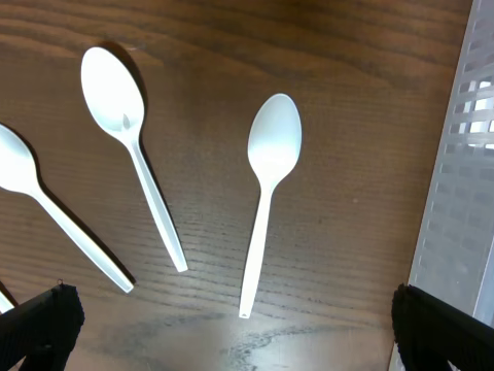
**Question:** Is the white utensil at column 113, row 98 closer to the image's right edge than to its left edge?
**Answer:** No

**Question:** If the white spoon at column 1, row 153 were slid straight up to the top edge of the photo, would it still be in the right half?
**Answer:** No

**Question:** An instruction says 'move ___ from the white utensil at column 113, row 98 to reach the white spoon at column 1, row 153' in the camera's view. Which word would make it wrong, right or left?
**Answer:** Right

